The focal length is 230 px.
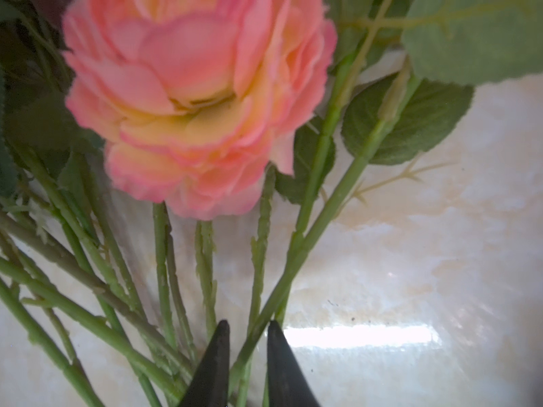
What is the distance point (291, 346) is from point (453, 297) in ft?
0.278

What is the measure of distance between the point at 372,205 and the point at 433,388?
9.5cm

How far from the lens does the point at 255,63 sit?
0.051 metres

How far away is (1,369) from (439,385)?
30.4 cm

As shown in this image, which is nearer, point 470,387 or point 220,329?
point 220,329

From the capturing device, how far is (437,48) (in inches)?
2.63

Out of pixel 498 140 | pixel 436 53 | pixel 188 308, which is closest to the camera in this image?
pixel 436 53

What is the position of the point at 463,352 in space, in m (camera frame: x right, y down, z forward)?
(0.094, 0.069, 0.124)

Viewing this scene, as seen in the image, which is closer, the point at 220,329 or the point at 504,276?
the point at 220,329

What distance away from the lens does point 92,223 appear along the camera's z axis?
0.373 ft

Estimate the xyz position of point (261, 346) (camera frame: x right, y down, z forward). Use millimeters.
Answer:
(-7, 78, 134)

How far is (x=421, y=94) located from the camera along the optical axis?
8.6cm

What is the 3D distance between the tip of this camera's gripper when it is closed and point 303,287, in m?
0.045

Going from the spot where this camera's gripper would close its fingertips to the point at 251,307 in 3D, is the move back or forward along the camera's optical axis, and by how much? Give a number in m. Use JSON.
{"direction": "forward", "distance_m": 0.035}

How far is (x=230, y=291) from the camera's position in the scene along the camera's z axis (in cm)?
13.1

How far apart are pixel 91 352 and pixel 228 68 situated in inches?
7.76

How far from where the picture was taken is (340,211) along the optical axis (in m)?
0.120

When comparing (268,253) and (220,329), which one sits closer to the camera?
(220,329)

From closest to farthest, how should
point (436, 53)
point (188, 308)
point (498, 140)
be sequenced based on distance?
point (436, 53)
point (498, 140)
point (188, 308)

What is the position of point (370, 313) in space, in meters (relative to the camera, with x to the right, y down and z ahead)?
(0.051, 0.054, 0.126)

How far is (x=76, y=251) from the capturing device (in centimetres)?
11.2

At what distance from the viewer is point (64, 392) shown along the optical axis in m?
0.153

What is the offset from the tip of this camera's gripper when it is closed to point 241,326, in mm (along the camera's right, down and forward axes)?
(-7, 17, 40)

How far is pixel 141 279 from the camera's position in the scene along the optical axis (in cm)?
13.6

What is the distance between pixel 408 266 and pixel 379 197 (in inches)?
1.38

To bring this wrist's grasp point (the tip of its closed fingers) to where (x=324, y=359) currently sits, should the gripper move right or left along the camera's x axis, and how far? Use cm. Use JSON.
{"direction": "right", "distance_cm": 4.0}

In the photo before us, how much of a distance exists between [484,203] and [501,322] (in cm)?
5.4
